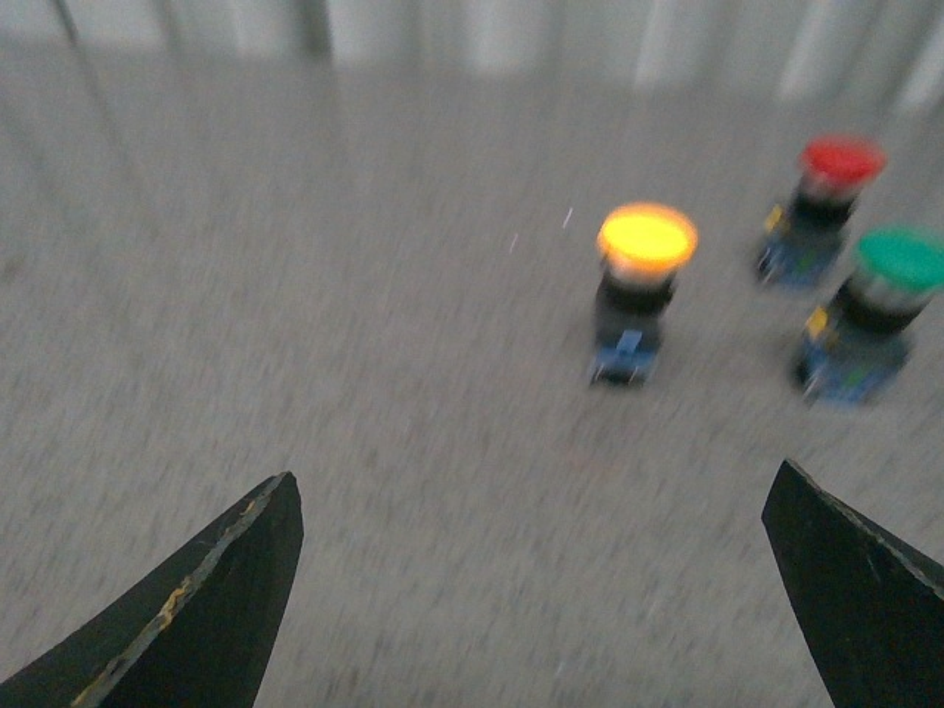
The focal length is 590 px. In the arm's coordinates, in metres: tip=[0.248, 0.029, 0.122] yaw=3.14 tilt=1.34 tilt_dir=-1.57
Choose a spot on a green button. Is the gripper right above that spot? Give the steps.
Green button: pixel (903, 254)
Going straight down, the gripper lands at: (501, 694)
Gap right in the image ≈ 0.158 m
Gap up in the image ≈ 0.134 m
Image right, in the arm's axes = (cos(yaw), sin(yaw)) = (cos(3.14), sin(3.14)) = (-1.000, 0.002)
Image up, in the arm's axes = (-sin(yaw), cos(yaw)) = (-0.002, -1.000)
Move = gap right · image right + gap up · image up = 0.158 · (-1.000, 0.002) + 0.134 · (-0.002, -1.000) = (-0.158, -0.134) m
Target = tip + move = (0.248, 0.029) + (-0.158, -0.134) = (0.090, -0.105) m
Distance to move = √((-0.158)² + (-0.134)²) = 0.207 m
Lined up (within 0.02 m)? 0.207 ≥ 0.02, so no
